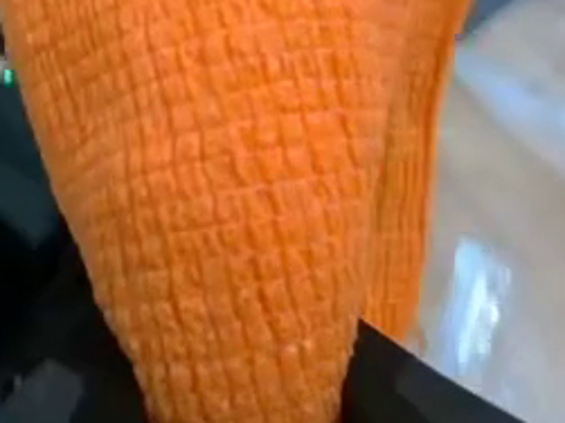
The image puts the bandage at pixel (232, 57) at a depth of 6.8 cm.
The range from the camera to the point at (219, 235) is 6.8 cm.
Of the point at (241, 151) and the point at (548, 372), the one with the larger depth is the point at (548, 372).
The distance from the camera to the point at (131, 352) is 7.3 cm.
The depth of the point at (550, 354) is 45.3 cm.
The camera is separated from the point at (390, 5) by 7.5 cm.
